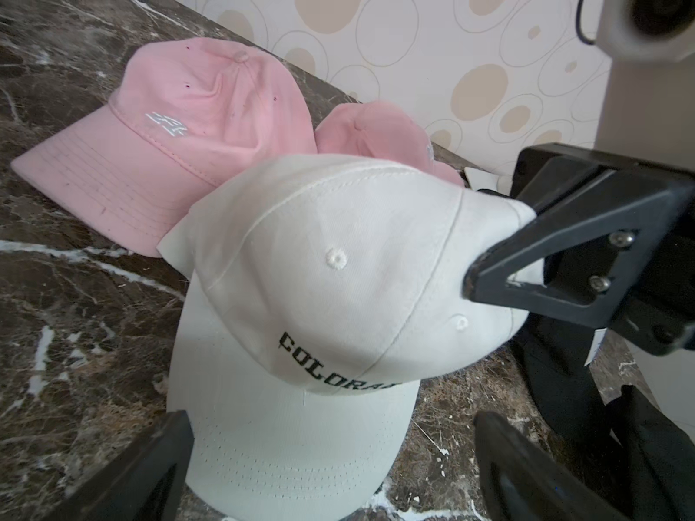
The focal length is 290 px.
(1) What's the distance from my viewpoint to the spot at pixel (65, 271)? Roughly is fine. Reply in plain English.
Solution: From the lens, the spot at pixel (65, 271) is about 0.19m away.
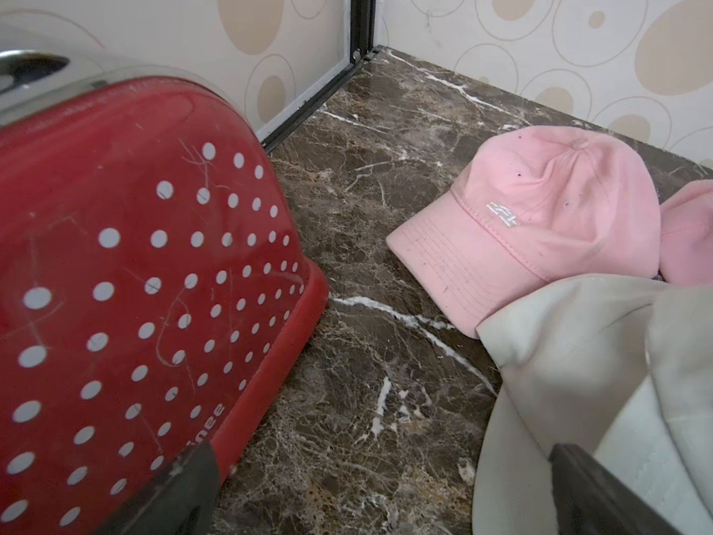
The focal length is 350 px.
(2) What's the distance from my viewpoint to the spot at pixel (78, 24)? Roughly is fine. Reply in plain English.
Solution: From the lens, the spot at pixel (78, 24) is about 0.26m away.
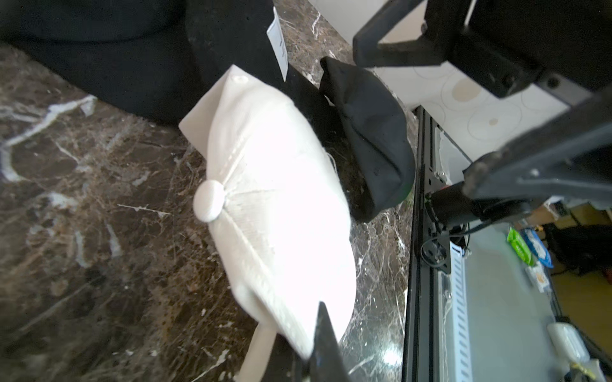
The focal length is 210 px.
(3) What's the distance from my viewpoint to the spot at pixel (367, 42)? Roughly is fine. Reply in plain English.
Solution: From the lens, the spot at pixel (367, 42) is about 0.13m away.
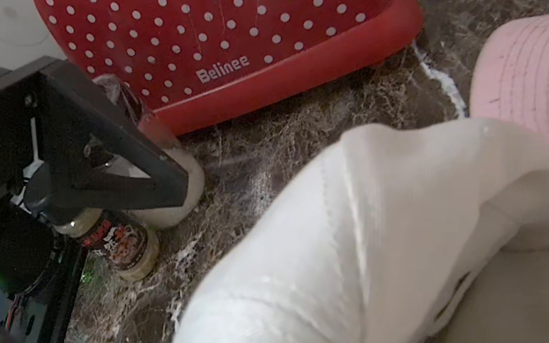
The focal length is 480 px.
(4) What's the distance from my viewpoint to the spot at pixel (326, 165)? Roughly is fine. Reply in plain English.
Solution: From the lens, the spot at pixel (326, 165) is about 0.10m away.
